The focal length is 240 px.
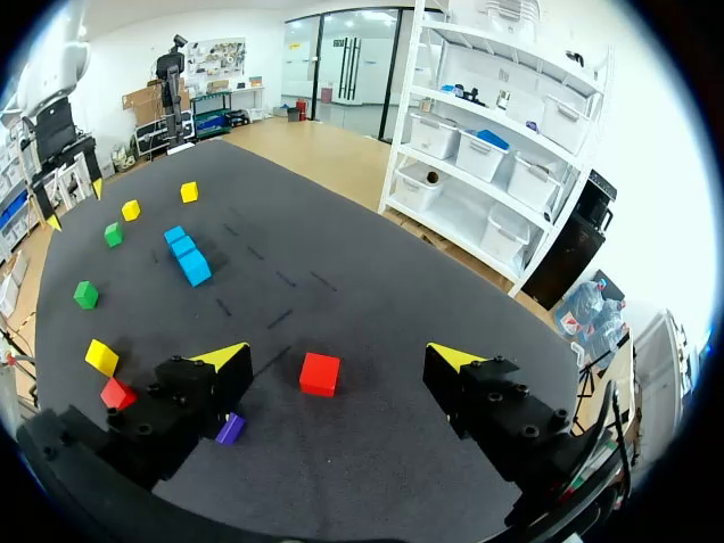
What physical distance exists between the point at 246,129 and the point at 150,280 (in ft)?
11.78

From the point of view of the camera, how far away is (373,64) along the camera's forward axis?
2308 mm

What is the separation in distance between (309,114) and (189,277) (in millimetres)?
4041

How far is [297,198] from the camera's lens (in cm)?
42.2

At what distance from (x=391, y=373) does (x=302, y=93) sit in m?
4.18

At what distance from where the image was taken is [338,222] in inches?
15.18

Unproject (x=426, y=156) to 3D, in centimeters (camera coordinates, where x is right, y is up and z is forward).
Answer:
(38.0, 65.8, 124.3)

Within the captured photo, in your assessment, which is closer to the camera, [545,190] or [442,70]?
[545,190]

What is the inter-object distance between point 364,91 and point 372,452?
3.62 meters

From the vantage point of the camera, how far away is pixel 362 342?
250mm

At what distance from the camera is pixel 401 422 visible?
19.4 cm

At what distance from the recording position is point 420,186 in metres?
1.38

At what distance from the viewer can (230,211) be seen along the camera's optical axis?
372 millimetres

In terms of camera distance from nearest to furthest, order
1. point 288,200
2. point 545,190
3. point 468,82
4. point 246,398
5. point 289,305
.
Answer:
1. point 246,398
2. point 289,305
3. point 288,200
4. point 545,190
5. point 468,82

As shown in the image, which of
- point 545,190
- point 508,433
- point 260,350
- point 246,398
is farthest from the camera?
point 545,190

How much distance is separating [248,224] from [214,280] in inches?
4.78

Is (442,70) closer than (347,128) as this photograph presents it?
Yes

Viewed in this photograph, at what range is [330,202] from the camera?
42.5 centimetres

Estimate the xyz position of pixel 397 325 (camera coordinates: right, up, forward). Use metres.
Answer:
(0.042, -0.062, 0.272)

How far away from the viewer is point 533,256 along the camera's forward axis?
3.784 feet

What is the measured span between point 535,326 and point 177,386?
413mm

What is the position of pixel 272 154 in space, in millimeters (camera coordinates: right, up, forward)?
(-932, 1240, 2204)

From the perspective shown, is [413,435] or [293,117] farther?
[293,117]
